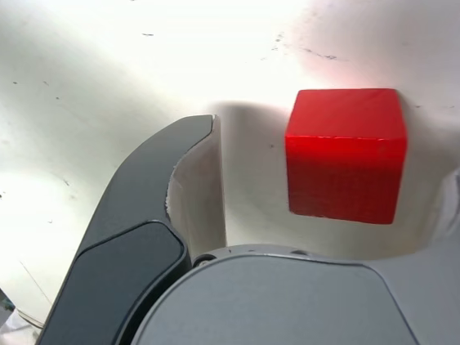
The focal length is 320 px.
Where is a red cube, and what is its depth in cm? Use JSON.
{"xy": [347, 154], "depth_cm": 10.4}
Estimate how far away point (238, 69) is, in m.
0.15
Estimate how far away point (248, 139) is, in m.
0.17
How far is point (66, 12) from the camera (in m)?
0.17
